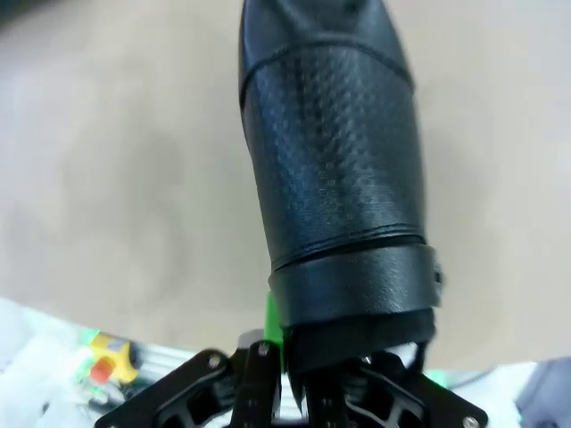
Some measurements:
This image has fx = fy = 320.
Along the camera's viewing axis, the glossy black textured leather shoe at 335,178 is 101 mm out.
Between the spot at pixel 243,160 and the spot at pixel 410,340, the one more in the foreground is the spot at pixel 410,340.
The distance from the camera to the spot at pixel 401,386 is 82 mm.
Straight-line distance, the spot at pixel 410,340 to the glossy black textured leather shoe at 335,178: 56 mm.
